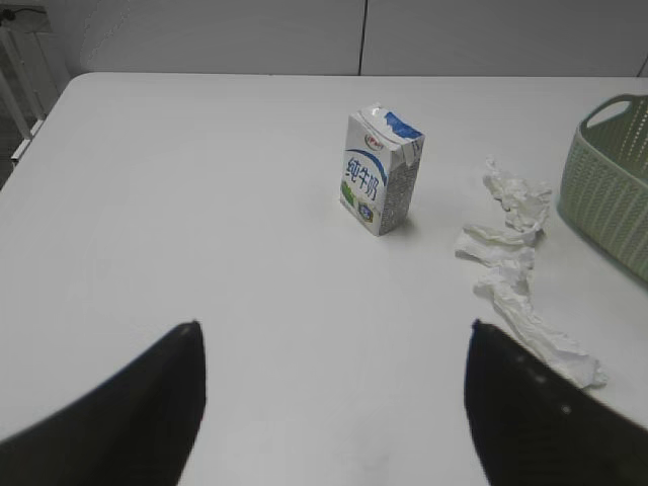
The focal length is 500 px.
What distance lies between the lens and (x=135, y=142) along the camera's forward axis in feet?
1.88

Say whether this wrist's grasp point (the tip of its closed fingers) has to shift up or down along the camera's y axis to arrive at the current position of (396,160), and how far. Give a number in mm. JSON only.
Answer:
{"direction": "up", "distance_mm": 87}

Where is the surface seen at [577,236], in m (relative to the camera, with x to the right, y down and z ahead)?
(0.245, 0.010, 0.485)

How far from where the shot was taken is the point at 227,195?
1.677 ft

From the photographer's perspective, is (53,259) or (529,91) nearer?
(53,259)

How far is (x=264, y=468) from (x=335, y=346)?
3.99 inches

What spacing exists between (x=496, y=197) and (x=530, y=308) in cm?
14.2

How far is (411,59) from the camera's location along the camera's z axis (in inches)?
26.98

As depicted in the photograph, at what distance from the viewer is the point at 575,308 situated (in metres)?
0.42

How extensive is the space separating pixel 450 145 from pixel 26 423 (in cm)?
48.5

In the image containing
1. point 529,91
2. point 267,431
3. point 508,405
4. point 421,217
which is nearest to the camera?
point 508,405

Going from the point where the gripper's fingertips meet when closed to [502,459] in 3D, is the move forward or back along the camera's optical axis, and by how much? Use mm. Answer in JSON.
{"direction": "back", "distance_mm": 22}

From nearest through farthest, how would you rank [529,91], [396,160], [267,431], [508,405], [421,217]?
[508,405], [267,431], [396,160], [421,217], [529,91]

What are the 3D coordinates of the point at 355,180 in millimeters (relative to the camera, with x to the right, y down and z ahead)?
(30, -43, 463)

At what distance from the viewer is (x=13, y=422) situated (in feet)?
1.12

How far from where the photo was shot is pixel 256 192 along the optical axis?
1.693ft

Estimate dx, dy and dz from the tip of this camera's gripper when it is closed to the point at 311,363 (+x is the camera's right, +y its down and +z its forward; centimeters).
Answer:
(-1.2, 7.3, 25.8)

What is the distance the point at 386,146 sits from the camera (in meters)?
0.41

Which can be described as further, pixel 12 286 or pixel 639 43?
pixel 639 43

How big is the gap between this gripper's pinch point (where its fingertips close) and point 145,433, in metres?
0.05

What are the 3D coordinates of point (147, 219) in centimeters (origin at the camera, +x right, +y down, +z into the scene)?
(-17.1, -0.7, 48.5)

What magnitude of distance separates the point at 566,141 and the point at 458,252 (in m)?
0.25

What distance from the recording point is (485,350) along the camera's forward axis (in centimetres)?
10.5

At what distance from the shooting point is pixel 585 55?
70.1cm

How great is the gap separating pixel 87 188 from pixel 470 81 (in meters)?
0.51

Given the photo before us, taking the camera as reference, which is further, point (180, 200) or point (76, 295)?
point (180, 200)

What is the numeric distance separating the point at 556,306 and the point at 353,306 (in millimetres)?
172
